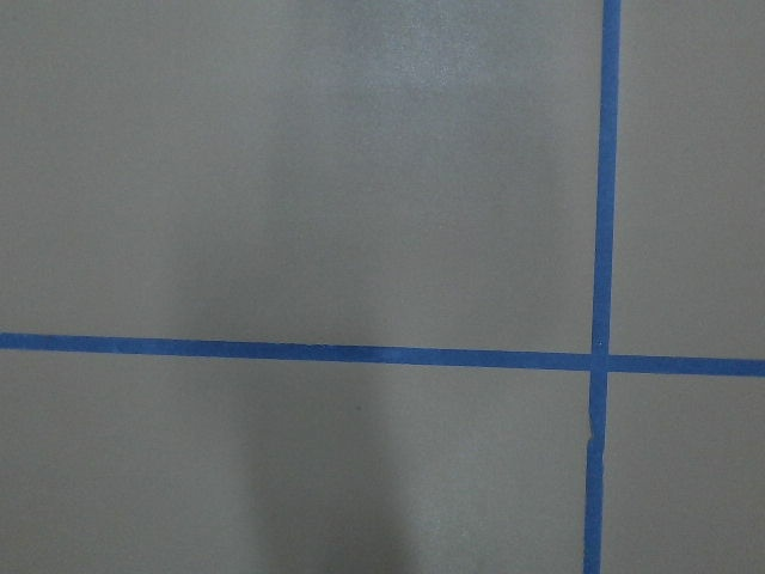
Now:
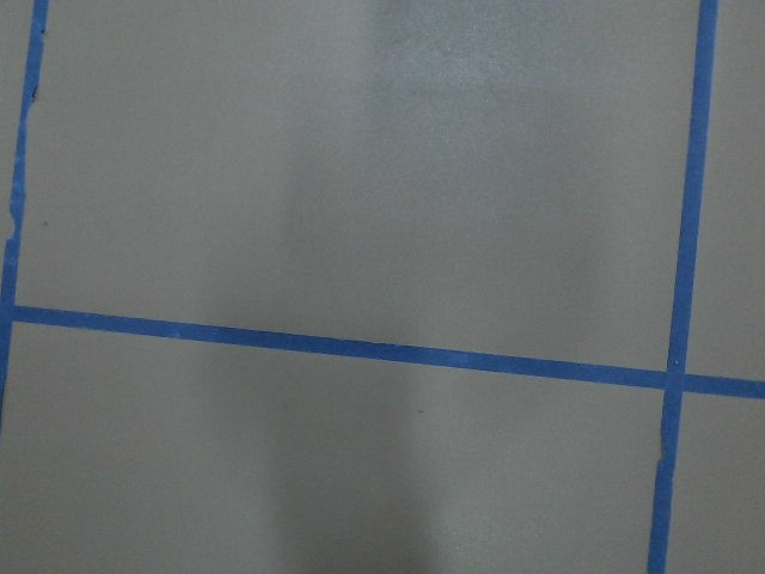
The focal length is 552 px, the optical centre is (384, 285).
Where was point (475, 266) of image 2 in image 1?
[402, 263]
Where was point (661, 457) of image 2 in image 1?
[591, 436]
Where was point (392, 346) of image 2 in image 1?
[326, 346]
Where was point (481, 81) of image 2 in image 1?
[396, 82]
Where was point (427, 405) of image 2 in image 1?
[364, 402]
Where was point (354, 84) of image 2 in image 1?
[272, 90]
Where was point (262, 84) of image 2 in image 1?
[181, 95]
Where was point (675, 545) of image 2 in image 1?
[609, 520]
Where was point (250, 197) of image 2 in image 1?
[177, 209]
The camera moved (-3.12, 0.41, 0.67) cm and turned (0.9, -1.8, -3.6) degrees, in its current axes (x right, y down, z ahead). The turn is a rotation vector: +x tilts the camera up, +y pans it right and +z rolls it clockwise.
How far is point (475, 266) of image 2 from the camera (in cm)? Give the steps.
Same point in image 1: (402, 263)
Lens distortion: small
Without the rotation = (402, 263) rotated by (-0.9, 1.8, 3.6) degrees = (420, 273)
Disparity in x = 420 - 475 = -55 px
Pixels from centre = 420 - 384 = 36 px
Depth = (focal length · move right - pixels from centre · move ahead) / disparity = (552 · (-3.12) - 36 · 0.67) / (-55) = (-1722.24 - 24.12) / (-55) = -1746.36 / (-55) = 31.8 cm
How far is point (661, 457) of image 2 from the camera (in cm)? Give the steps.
Same point in image 1: (591, 436)
Lens distortion: small
Without the rotation = (591, 436) rotated by (-0.9, 1.8, 3.6) degrees = (602, 461)
Disparity in x = 602 - 661 = -59 px
Pixels from centre = 602 - 384 = 218 px
Depth = (focal length · move right - pixels from centre · move ahead) / disparity = (552 · (-3.12) - 218 · 0.67) / (-59) = (-1722.24 - 146.06) / (-59) = -1868.3 / (-59) = 31.7 cm
